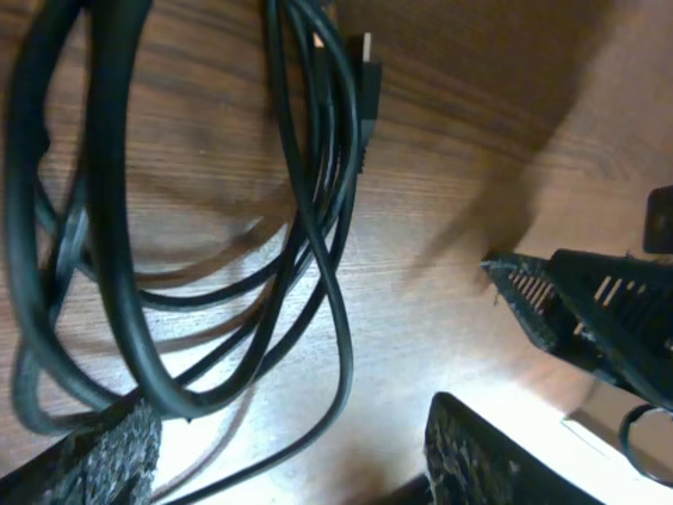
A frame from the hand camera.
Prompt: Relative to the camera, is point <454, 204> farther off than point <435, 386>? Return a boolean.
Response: false

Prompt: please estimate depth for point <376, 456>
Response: 0.355 m

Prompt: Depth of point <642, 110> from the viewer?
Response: 0.395 m

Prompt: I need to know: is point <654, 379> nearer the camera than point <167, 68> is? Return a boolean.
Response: false

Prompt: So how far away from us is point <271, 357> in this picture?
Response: 0.215 m

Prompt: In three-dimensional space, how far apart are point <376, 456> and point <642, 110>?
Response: 0.358 m

